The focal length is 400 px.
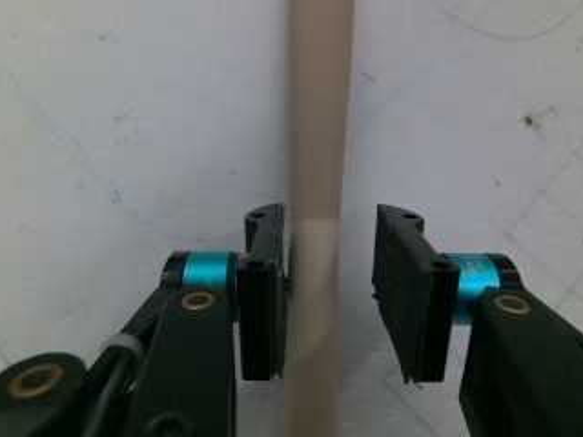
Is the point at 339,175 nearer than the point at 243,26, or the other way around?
the point at 339,175

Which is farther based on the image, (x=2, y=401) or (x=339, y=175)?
(x=339, y=175)

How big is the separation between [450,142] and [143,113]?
105mm

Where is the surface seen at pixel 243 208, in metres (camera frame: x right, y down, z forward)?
(-0.015, -0.003, 0.125)

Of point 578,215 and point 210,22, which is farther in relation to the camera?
point 210,22

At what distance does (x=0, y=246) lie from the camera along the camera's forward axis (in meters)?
0.121

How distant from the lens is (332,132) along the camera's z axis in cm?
12.2

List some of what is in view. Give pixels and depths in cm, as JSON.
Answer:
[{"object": "pale handle", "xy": [317, 137], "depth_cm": 11.7}]

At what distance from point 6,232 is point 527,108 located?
0.580 ft

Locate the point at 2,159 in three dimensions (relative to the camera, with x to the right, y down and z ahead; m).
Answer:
(-0.096, -0.020, 0.130)

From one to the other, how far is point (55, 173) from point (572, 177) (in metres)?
0.169

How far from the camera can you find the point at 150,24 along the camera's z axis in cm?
14.6

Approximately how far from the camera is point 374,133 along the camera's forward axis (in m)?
0.133

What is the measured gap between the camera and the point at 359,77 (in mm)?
139

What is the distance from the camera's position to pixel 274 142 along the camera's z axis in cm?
13.2

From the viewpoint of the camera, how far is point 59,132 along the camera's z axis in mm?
133

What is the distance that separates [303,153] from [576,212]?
0.294 ft

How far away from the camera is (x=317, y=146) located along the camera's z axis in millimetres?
112
